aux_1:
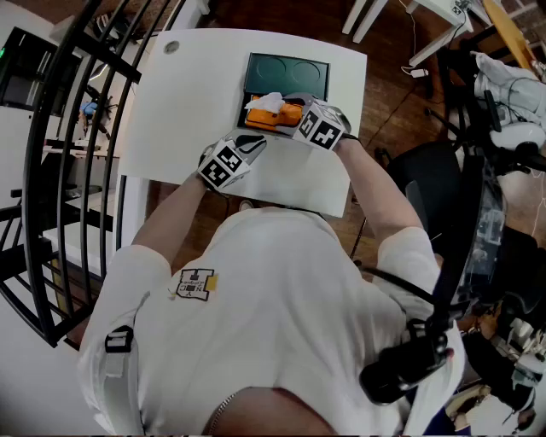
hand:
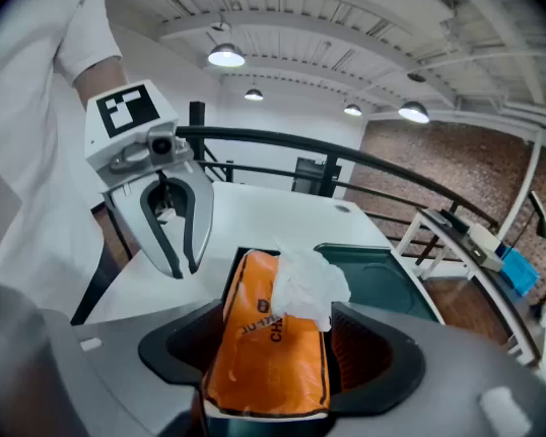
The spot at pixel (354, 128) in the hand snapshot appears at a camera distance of 4.1 m.
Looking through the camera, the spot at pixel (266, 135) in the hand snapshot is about 0.9 m away.
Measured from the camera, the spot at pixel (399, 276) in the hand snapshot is 0.2 m away.
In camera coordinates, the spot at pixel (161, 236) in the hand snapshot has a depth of 0.1 m.
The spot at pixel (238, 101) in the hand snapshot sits 3.8 m from the camera.
